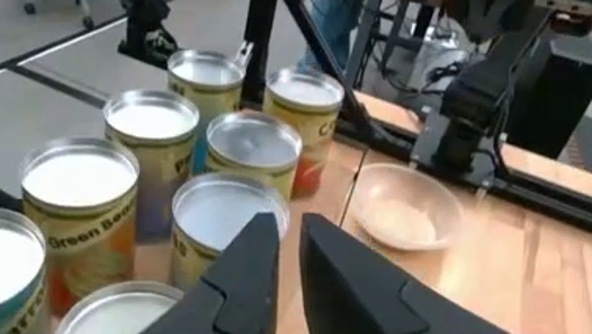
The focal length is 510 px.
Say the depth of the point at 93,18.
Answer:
121.7 in.
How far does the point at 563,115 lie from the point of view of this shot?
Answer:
98.0 in.
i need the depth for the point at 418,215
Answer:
28.1 in.
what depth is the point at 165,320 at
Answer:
2.4 in.
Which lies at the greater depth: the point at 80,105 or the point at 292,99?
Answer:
The point at 80,105.
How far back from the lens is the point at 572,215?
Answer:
31.2 in.
